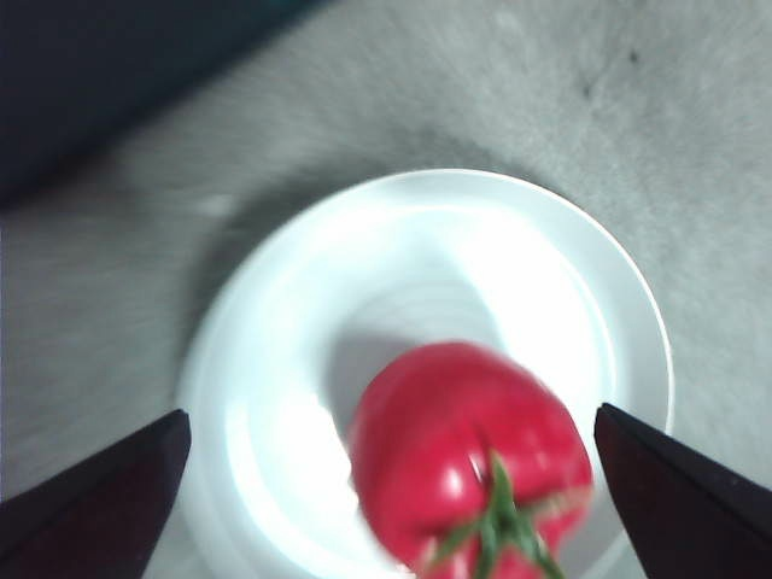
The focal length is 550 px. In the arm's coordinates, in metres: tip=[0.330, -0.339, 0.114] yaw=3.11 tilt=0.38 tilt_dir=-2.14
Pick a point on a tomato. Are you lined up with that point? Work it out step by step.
Tomato: pixel (471, 458)
Going straight down, the gripper lands at: (353, 361)
Gap right in the picture ≈ 0.022 m
Gap up in the picture ≈ -0.015 m
Picture right, in the arm's axes = (cos(yaw), sin(yaw)) = (cos(3.11), sin(3.11)) = (-1.000, 0.032)
Picture up, in the arm's axes = (-sin(yaw), cos(yaw)) = (-0.032, -1.000)
Move = gap right × picture right + gap up × picture up = 0.022 × (-1.000, 0.032) + (-0.015) × (-0.032, -1.000) = (-0.022, 0.016) m
Goal = tip + move = (0.330, -0.339) + (-0.022, 0.016) = (0.308, -0.323) m
Distance to move = √((-0.022)² + 0.016²) = 0.027 m
Lined up (within 0.02 m)? 0.027 ≥ 0.02, so no
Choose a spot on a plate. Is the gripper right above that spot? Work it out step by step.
Plate: pixel (303, 241)
Going straight down, the gripper lands at: (353, 361)
Gap right in the picture ≈ -0.018 m
Gap up in the picture ≈ 0.044 m
Picture right, in the arm's axes = (cos(yaw), sin(yaw)) = (cos(3.11), sin(3.11)) = (-1.000, 0.032)
Picture up, in the arm's axes = (-sin(yaw), cos(yaw)) = (-0.032, -1.000)
Move = gap right × picture right + gap up × picture up = -0.018 × (-1.000, 0.032) + 0.044 × (-0.032, -1.000) = (0.017, -0.045) m
Goal = tip + move = (0.330, -0.339) + (0.017, -0.045) = (0.347, -0.384) m
Distance to move = √(0.017² + (-0.045)²) = 0.048 m
Lined up (within 0.02 m)? 0.048 ≥ 0.02, so no
